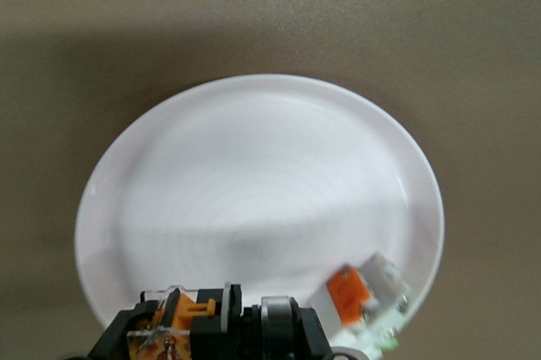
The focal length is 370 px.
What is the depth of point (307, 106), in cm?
16.9
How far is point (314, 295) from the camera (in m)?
0.215
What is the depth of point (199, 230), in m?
0.195
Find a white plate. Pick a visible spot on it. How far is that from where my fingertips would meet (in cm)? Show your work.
Where the fingertips would meet: at (216, 322), depth ≈ 16.4 cm
White plate: at (260, 182), depth ≈ 18.7 cm
Ahead = object depth - fingertip depth = 18.7 - 16.4 = 2.3 cm
Right of the fingertips ≈ 2.1 cm
Down from the fingertips ≈ -6.3 cm
Distance = √(ahead² + right² + down²) = √(2.3² + 2.1² + (-6.3)²) = 7.0 cm
